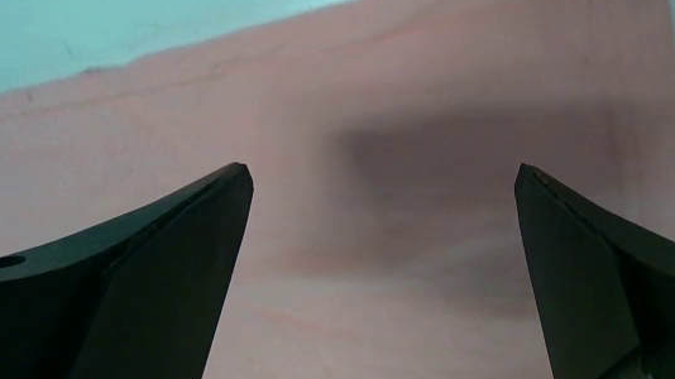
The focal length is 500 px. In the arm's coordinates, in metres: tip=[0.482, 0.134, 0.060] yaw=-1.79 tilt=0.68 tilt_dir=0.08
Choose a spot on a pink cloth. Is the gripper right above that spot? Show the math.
Pink cloth: pixel (384, 114)
Going straight down, the gripper lands at: (415, 138)
Gap right in the picture ≈ -0.012 m
Gap up in the picture ≈ 0.010 m
Picture right, in the arm's axes = (cos(yaw), sin(yaw)) = (cos(-1.79), sin(-1.79)) = (-0.217, -0.976)
Picture up, in the arm's axes = (-sin(yaw), cos(yaw)) = (0.976, -0.217)
Move = gap right × picture right + gap up × picture up = -0.012 × (-0.217, -0.976) + 0.010 × (0.976, -0.217) = (0.012, 0.010) m
Goal = tip + move = (0.482, 0.134) + (0.012, 0.010) = (0.494, 0.144) m
Length of the move = √(0.012² + 0.010²) = 0.016 m
Lined up (within 0.02 m)? 0.016 < 0.02, so yes
